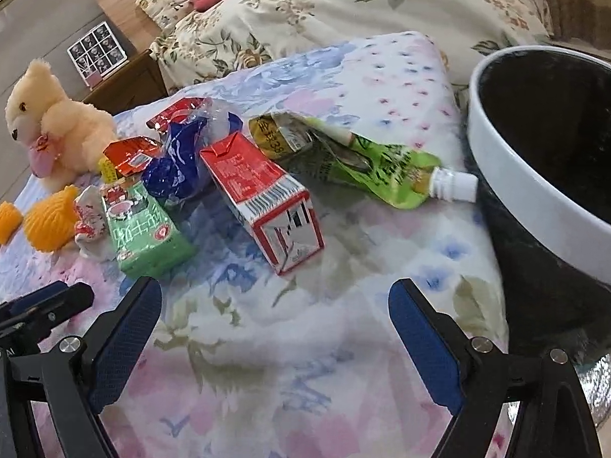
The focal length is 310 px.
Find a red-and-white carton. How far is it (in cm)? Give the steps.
Pixel: (266, 201)
Endpoints: (237, 216), (294, 178)
Apparent size = √((294 − 237)² + (216 − 178)²) = 69 px
Physical size ≈ 3.4 cm
Depth = focal length × physical size / apparent size = 310 × 3.4 / 69 = 15.3 cm
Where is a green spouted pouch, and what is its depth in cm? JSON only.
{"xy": [373, 164], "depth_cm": 16.5}
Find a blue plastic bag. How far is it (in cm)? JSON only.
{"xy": [178, 166], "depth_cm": 20.3}
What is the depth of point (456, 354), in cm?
6.4
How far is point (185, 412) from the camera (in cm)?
12.8
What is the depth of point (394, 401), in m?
0.10
